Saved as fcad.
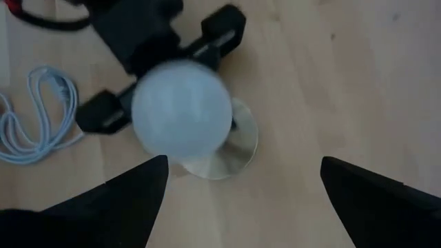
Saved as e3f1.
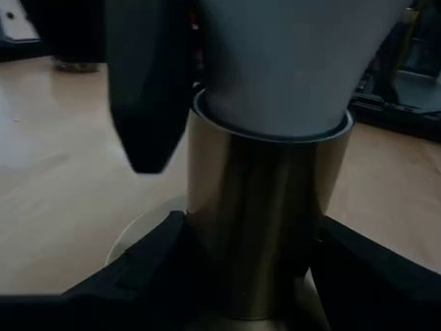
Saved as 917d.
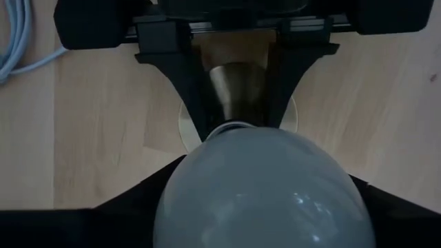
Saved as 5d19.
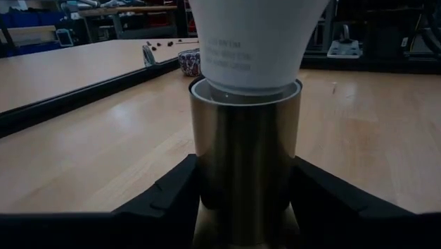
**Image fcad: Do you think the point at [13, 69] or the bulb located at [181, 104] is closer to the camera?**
the bulb located at [181, 104]

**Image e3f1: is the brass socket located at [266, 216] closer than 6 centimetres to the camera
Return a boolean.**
false

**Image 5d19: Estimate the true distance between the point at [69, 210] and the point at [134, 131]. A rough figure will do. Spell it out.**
ten centimetres

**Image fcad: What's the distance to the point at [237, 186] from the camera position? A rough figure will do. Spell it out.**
twenty-six centimetres

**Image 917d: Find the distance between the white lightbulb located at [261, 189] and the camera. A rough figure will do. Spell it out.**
six centimetres

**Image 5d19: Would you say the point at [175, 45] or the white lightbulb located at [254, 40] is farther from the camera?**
the point at [175, 45]

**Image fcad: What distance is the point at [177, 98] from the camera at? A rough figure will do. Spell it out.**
thirteen centimetres

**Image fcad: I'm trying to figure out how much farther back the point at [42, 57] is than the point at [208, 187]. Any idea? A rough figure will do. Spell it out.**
six centimetres

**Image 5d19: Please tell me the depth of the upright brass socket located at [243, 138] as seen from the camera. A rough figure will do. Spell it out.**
eight centimetres

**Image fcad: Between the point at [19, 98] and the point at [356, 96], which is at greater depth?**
the point at [19, 98]

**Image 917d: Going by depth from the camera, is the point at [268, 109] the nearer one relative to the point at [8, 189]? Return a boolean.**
true

